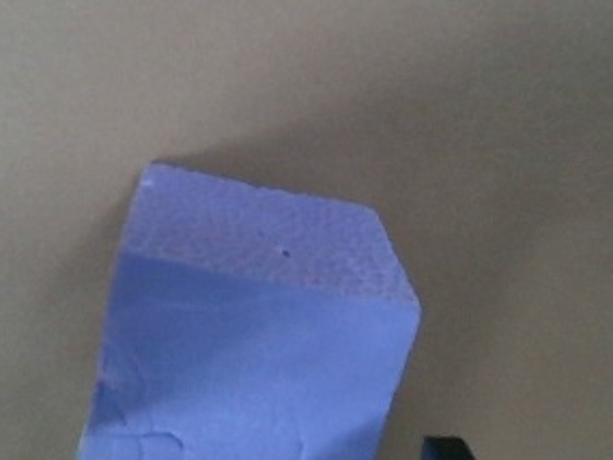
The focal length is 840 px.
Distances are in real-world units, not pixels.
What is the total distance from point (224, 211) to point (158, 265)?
33 mm

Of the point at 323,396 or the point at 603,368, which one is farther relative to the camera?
the point at 603,368

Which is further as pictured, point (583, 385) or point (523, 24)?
point (583, 385)

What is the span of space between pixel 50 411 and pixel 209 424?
8.3cm

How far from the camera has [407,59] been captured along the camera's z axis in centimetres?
20.1

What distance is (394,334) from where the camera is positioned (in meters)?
0.159

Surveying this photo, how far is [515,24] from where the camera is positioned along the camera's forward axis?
0.200m

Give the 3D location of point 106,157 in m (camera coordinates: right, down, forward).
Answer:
(-0.050, -0.018, 0.203)

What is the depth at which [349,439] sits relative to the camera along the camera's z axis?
0.167m

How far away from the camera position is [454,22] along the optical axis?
199 mm

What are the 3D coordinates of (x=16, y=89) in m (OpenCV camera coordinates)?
(-0.070, -0.034, 0.195)

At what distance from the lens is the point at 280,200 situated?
0.199m

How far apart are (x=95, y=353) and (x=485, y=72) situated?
0.123 m

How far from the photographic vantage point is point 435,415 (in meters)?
0.236

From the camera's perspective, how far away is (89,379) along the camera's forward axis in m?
0.224

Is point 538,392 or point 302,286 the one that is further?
point 538,392

